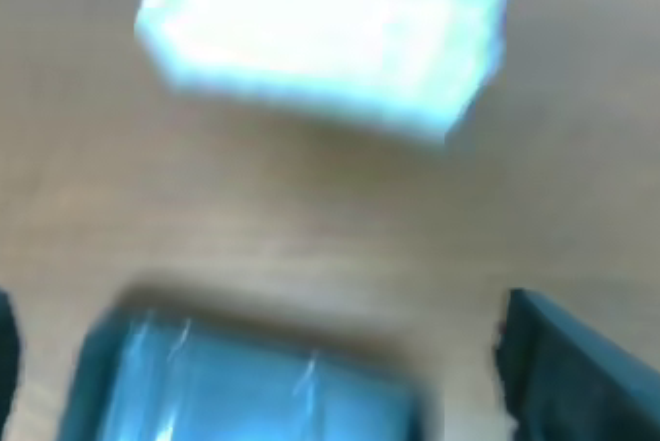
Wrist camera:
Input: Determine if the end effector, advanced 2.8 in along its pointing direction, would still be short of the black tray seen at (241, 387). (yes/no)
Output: yes
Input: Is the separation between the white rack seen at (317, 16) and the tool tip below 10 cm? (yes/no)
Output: no
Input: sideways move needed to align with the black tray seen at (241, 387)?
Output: left by 1.9 cm
